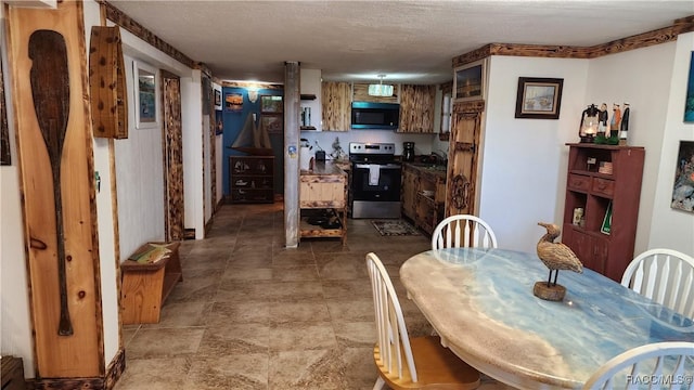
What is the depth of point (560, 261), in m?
1.921
